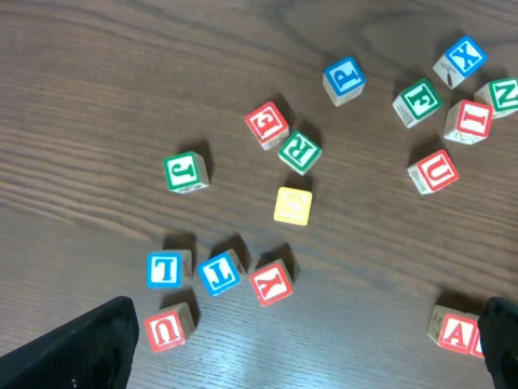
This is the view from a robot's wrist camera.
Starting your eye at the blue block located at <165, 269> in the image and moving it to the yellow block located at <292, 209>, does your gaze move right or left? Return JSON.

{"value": "right"}

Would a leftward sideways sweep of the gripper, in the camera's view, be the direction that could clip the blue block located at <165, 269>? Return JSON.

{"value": "yes"}

